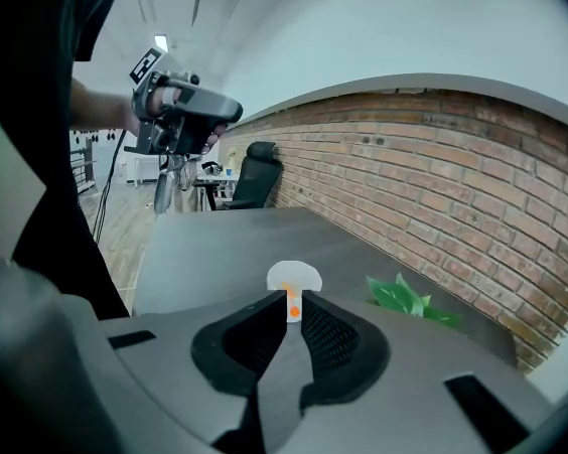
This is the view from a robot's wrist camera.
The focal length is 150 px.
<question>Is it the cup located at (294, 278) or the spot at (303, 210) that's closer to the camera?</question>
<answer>the cup located at (294, 278)</answer>
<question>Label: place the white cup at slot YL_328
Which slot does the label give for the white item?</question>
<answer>The label gives slot YL_328.</answer>
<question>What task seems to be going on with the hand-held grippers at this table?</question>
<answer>Picking up or moving a cup</answer>
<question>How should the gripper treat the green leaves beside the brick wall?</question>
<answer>Gently, without crushing them</answer>
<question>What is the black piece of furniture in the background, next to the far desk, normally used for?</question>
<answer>It is an office chair, used for sitting on at a desk.</answer>
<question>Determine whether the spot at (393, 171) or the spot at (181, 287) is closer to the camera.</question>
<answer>the spot at (181, 287)</answer>
